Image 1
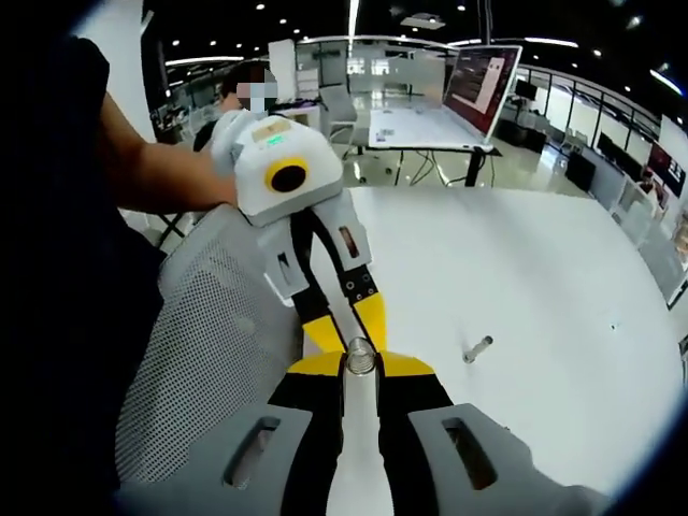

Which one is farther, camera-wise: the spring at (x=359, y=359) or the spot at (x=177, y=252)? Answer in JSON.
{"estimate": "spot at (x=177, y=252)"}

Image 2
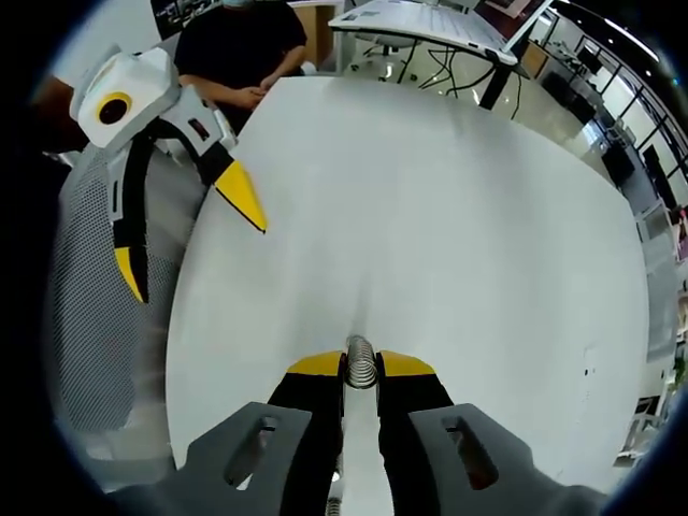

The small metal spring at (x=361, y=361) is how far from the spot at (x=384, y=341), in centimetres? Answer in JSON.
{"estimate_cm": 9.8}

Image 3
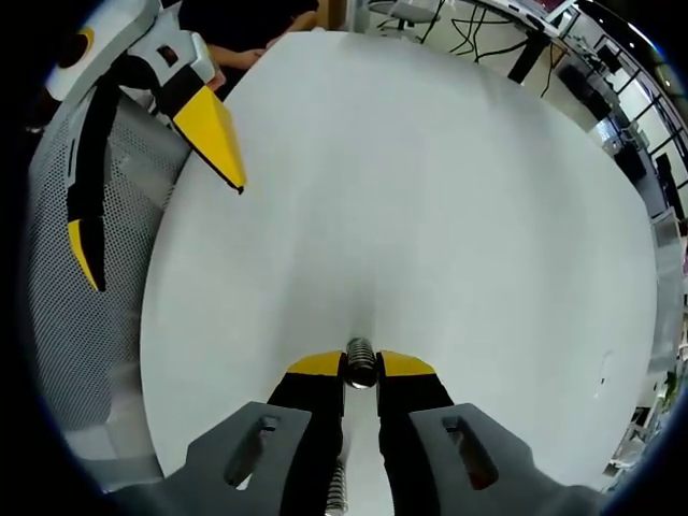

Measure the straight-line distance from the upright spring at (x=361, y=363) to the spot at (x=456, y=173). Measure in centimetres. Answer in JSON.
{"estimate_cm": 17.0}

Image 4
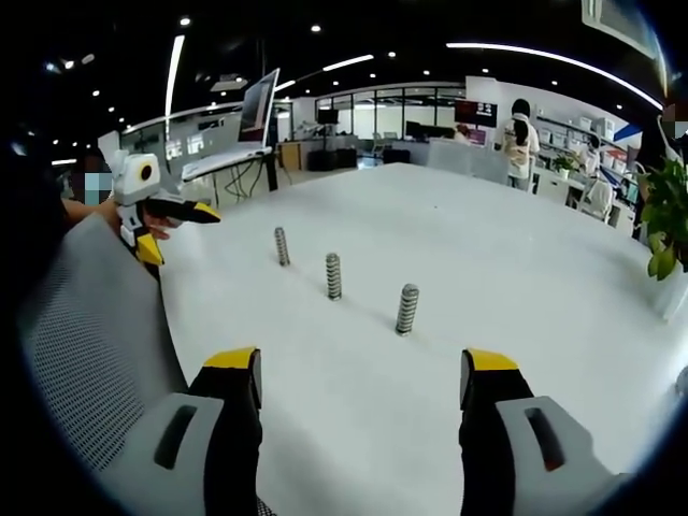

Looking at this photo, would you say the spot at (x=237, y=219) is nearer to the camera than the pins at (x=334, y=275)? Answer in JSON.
{"estimate": false}

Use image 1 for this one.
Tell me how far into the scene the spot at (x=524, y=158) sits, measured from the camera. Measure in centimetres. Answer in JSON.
{"estimate_cm": 301.8}

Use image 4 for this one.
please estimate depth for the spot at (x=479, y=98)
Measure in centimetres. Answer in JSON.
{"estimate_cm": 364.9}

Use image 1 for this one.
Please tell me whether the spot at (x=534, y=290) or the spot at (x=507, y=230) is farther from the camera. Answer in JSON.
{"estimate": "spot at (x=507, y=230)"}

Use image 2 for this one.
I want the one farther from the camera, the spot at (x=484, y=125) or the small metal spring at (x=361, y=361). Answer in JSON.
{"estimate": "spot at (x=484, y=125)"}

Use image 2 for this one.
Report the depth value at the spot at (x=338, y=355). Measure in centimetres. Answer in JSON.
{"estimate_cm": 10.1}

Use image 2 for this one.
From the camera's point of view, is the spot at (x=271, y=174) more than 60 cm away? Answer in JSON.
{"estimate": false}

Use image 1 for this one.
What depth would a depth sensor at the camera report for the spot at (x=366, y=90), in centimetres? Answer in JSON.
{"estimate_cm": 419.0}

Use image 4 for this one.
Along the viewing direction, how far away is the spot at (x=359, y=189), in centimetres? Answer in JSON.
{"estimate_cm": 69.9}

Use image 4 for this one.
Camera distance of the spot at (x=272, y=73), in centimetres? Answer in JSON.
{"estimate_cm": 47.4}

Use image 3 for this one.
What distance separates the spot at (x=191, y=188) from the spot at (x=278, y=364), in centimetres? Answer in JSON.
{"estimate_cm": 16.7}

